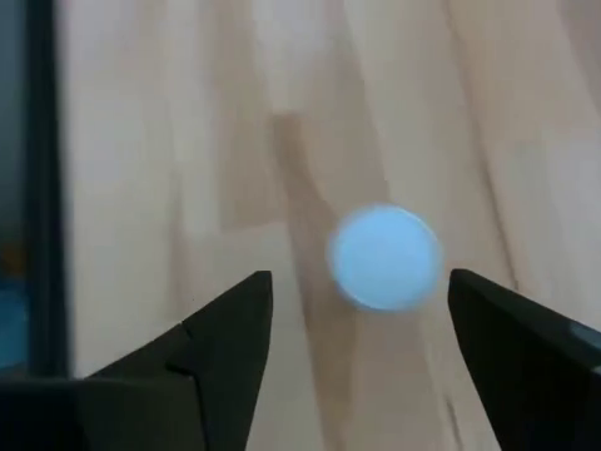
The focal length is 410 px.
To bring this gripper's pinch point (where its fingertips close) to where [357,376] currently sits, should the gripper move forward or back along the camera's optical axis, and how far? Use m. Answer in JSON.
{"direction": "forward", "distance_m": 0.047}

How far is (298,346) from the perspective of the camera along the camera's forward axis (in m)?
0.161

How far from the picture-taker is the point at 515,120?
0.161 m

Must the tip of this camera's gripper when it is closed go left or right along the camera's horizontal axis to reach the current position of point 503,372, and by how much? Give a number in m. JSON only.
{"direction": "right", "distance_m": 0.022}

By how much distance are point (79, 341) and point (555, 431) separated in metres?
0.177

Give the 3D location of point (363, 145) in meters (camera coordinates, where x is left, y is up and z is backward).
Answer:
(-0.027, 0.034, -0.171)

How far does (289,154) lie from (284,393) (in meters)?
0.097

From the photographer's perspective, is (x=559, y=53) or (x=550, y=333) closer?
(x=550, y=333)

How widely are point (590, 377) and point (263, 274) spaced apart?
0.071m

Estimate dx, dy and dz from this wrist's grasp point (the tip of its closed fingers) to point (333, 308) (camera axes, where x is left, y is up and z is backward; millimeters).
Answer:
(6, -15, -53)

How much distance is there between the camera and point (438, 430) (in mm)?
146

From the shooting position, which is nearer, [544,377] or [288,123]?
[544,377]

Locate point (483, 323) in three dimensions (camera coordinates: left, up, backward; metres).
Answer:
(-0.041, -0.022, -0.088)

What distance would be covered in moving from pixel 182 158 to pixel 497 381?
15.2cm

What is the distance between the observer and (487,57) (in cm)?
16.8

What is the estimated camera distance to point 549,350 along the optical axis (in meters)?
0.066

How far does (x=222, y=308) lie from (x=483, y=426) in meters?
0.117

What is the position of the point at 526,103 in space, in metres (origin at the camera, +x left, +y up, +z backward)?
(-0.094, 0.051, -0.161)

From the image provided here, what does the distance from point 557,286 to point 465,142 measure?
0.219 ft

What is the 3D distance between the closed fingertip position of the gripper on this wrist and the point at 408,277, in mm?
11

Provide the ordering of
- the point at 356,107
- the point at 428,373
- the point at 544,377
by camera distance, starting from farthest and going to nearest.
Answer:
the point at 356,107
the point at 428,373
the point at 544,377

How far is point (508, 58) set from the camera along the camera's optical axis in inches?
6.54

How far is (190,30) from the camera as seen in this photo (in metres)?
0.197

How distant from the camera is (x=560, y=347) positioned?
6.4cm

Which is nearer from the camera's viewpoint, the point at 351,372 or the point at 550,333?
the point at 550,333

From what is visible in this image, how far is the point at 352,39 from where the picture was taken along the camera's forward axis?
0.181m

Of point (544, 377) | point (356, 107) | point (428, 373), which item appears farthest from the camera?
point (356, 107)
